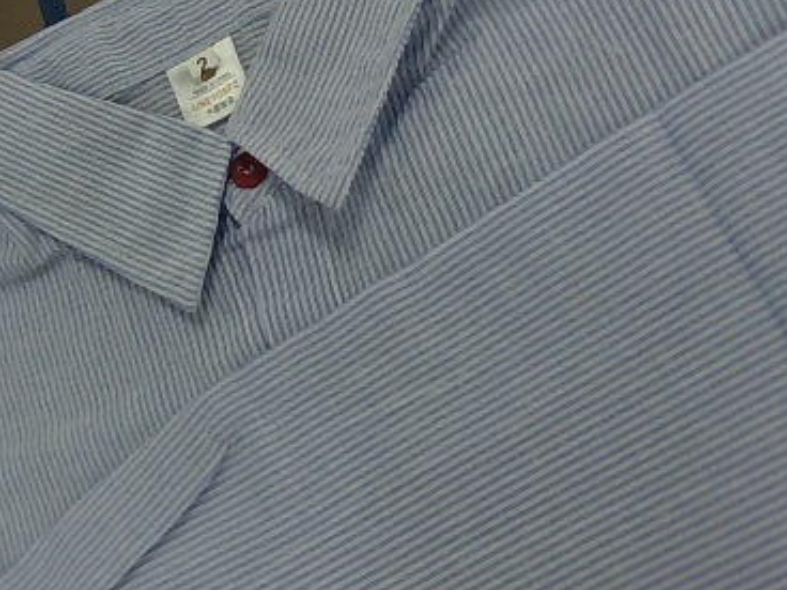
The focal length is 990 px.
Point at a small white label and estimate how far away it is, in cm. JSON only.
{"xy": [208, 80], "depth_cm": 32.6}
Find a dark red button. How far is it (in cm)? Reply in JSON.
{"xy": [244, 169], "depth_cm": 30.9}
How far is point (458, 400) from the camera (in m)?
0.268
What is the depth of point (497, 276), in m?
0.272
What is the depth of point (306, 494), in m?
0.278
